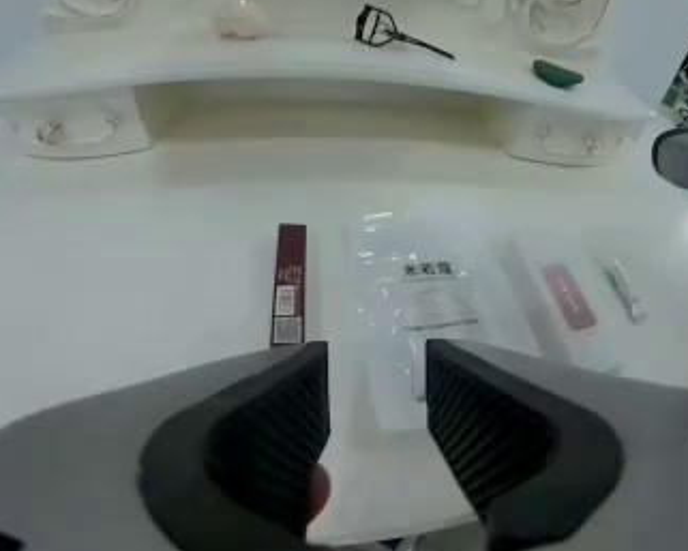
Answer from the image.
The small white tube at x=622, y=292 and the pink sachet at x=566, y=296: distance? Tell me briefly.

Looks like 7.6 cm.

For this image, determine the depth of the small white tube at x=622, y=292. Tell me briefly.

22.6 cm or so.

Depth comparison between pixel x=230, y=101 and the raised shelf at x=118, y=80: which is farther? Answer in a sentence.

Pixel x=230, y=101 is the more distant one.

